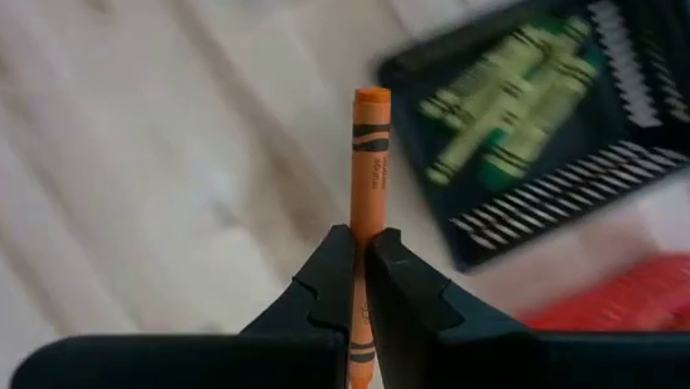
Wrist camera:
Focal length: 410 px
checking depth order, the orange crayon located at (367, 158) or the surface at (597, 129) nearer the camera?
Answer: the orange crayon located at (367, 158)
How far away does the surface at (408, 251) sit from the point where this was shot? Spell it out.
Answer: ninety-two millimetres
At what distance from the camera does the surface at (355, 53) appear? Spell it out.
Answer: two hundred forty millimetres
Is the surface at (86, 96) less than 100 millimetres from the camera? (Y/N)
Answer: N
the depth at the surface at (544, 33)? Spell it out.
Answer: two hundred thirty-eight millimetres
